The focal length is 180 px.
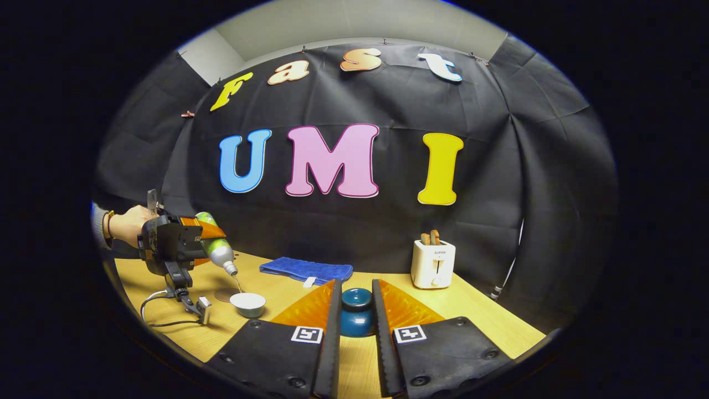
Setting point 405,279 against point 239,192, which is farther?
point 239,192

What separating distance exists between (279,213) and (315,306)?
2.307 feet

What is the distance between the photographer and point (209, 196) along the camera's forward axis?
0.752m

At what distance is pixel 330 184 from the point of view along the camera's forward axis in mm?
680

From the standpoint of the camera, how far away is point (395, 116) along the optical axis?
0.608 metres

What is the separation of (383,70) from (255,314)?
107.1 cm

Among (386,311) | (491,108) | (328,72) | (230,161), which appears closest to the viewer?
(386,311)

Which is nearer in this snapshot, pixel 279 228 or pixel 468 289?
pixel 468 289

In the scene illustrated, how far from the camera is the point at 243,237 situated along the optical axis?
30.17 inches

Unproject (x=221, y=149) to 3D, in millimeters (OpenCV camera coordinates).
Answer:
(-744, -340, 729)

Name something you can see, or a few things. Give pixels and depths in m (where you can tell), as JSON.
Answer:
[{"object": "white toaster", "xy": [433, 263], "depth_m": 0.477}, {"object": "cable", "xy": [175, 323]}, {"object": "dark teal teacup lid", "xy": [356, 312], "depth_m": 0.100}, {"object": "folded blue towel", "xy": [307, 270], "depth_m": 0.656}, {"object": "wooden table", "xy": [476, 311], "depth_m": 0.293}]

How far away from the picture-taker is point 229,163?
2.373ft

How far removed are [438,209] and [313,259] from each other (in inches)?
22.62

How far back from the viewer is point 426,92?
56.2cm

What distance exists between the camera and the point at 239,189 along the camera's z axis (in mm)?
723

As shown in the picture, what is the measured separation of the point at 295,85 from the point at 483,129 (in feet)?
2.923

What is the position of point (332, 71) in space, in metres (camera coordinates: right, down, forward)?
(-0.118, -0.748, 0.644)

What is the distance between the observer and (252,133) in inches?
27.75
